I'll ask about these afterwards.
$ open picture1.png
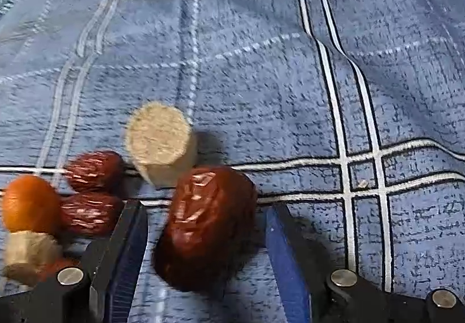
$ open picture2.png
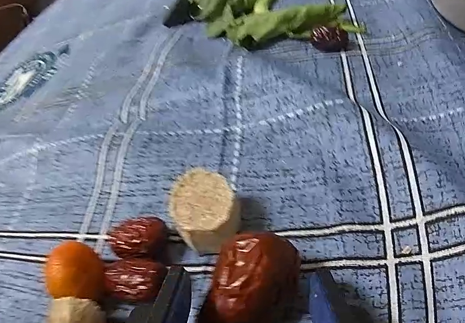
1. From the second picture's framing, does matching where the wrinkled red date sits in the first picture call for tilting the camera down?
yes
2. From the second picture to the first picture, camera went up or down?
down
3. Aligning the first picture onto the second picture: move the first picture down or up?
down
